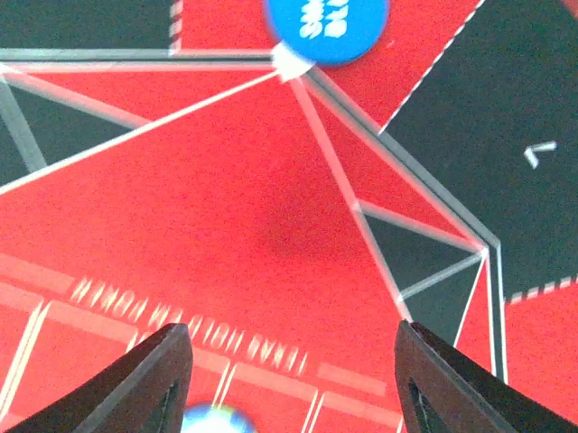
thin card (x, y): not visible
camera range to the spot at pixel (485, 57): 0.145 m
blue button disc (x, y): (327, 27)
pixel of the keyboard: not in this picture
